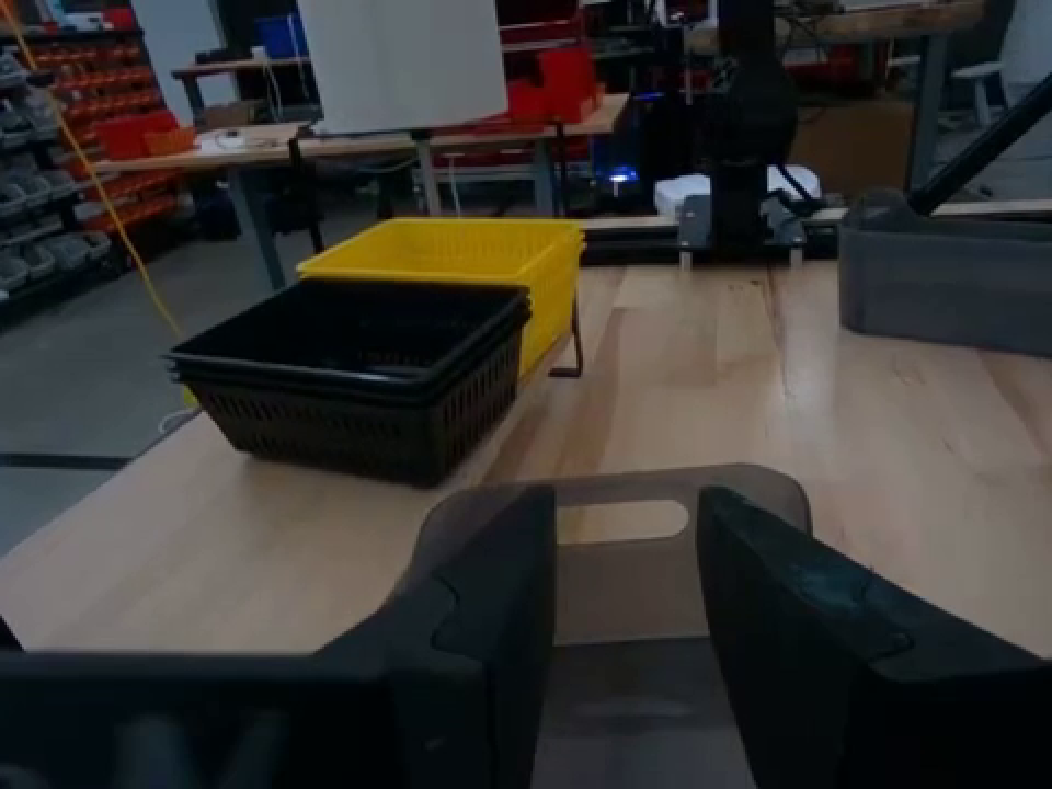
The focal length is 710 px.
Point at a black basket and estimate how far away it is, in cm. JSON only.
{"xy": [362, 375], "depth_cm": 30.9}
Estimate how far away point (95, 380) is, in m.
2.743
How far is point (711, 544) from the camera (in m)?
0.098
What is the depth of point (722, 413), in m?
0.469
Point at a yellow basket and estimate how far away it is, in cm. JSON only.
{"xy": [461, 255], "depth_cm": 50.8}
